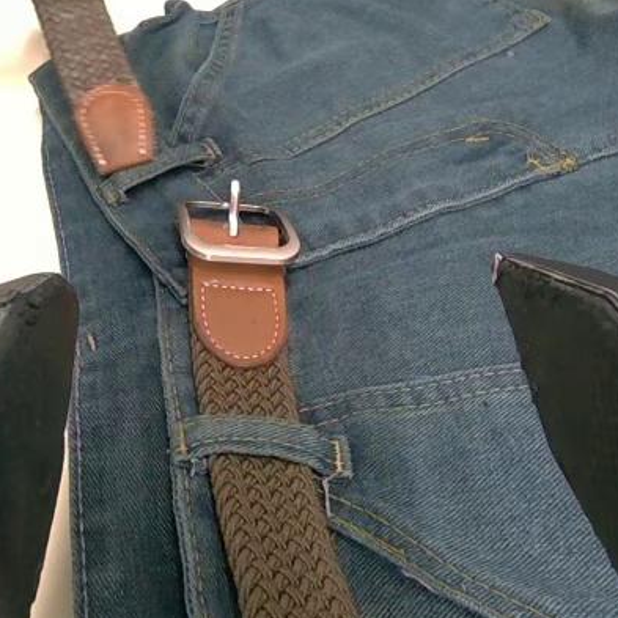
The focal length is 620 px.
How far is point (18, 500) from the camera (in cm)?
7.1
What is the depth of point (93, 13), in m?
0.256
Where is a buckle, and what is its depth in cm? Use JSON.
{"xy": [208, 252], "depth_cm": 19.8}
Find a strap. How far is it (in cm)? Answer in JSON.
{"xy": [114, 112], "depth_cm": 24.8}
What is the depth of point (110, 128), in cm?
24.7
